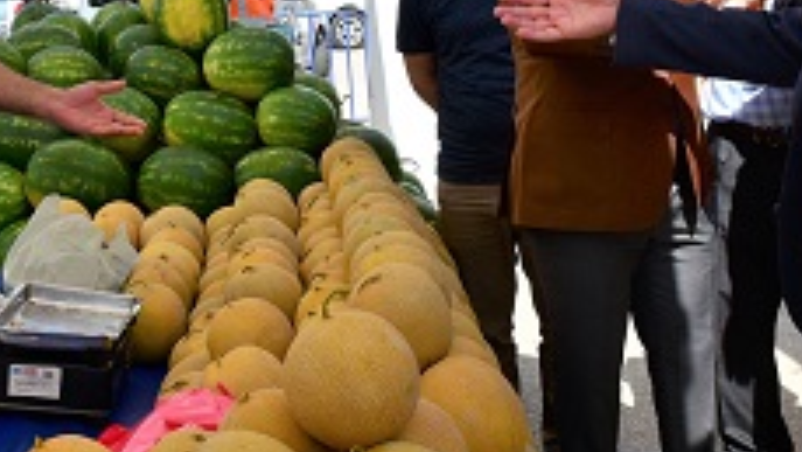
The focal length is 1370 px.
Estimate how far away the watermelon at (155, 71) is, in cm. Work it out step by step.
Opposite edges: (132, 51), (198, 88)
Actual span ≈ 31.3 cm
Span in pixels = √((198 - 132)² + (88 - 51)²) = 76 px
Distance = focal length · actual span / span in pixels = 1370 · 31.3 / 76 = 564.2 cm
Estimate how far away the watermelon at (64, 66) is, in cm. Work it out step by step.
Opposite edges: (25, 69), (102, 69)
Actual span ≈ 32.4 cm
Span in pixels = 102 - 25 = 77 px
Distance = focal length · actual span / span in pixels = 1370 · 32.4 / 77 = 576.5 cm
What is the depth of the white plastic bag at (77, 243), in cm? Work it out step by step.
Opposite edges: (5, 255), (137, 255)
Actual span ≈ 36.0 cm
Span in pixels = 137 - 5 = 132 px
Distance = focal length · actual span / span in pixels = 1370 · 36.0 / 132 = 373.6 cm
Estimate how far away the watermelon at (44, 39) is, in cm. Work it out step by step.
Opposite edges: (10, 45), (73, 32)
Actual span ≈ 28.4 cm
Span in pixels = √((73 - 10)² + (45 - 32)²) = 64 px
Distance = focal length · actual span / span in pixels = 1370 · 28.4 / 64 = 607.9 cm
